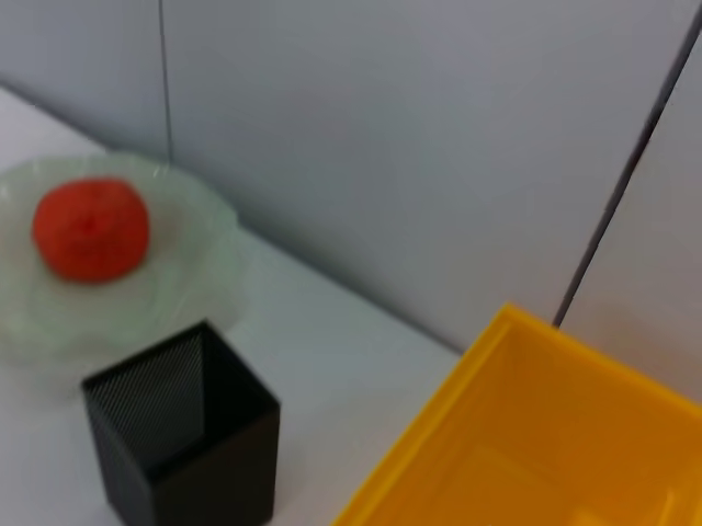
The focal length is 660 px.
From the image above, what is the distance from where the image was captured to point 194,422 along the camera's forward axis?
41.2cm

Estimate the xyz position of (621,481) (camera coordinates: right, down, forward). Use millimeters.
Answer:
(163, 135, 417)

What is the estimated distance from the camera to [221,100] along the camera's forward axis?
1.898 ft

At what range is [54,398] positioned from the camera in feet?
1.480

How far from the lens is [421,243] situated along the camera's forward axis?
52.3 cm

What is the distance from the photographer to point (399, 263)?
1.791 feet

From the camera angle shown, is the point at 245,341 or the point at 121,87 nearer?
the point at 245,341

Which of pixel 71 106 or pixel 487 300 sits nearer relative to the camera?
pixel 487 300

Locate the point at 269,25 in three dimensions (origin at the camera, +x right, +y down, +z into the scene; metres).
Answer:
(-0.068, -0.182, 0.508)

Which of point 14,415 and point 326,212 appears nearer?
point 14,415

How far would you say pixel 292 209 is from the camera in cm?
59.4

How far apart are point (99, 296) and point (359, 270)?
211 millimetres

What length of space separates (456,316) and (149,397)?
0.259 m

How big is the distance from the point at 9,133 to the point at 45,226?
0.232 metres

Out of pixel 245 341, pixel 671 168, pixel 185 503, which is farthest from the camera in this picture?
pixel 245 341

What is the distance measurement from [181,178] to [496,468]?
34.3 cm

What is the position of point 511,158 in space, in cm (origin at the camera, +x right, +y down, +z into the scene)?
(10.3, -7.1, 44.6)

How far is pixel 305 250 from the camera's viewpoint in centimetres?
60.8

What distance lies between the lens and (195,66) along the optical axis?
57.3 cm

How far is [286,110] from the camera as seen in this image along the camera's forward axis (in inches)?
21.29

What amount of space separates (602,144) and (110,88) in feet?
1.535

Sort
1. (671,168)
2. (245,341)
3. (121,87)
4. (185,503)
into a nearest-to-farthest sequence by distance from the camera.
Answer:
(185,503), (671,168), (245,341), (121,87)

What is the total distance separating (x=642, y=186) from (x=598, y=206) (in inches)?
1.15
